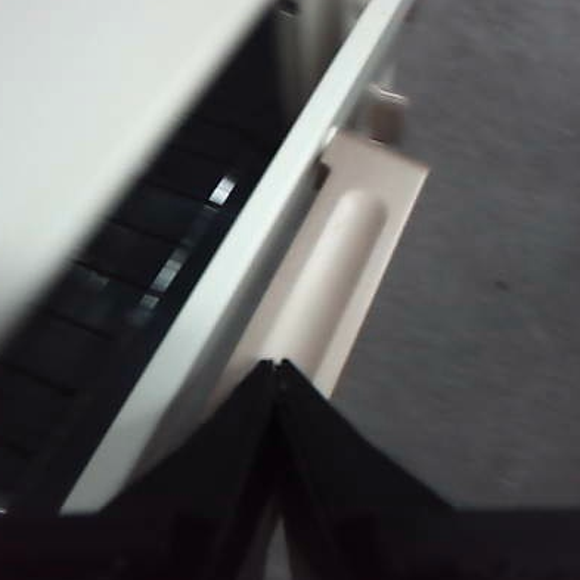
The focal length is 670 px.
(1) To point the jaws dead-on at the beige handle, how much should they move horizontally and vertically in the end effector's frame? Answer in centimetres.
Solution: right by 0.7, then up by 0.0
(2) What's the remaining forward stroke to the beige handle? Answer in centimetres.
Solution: 3.5
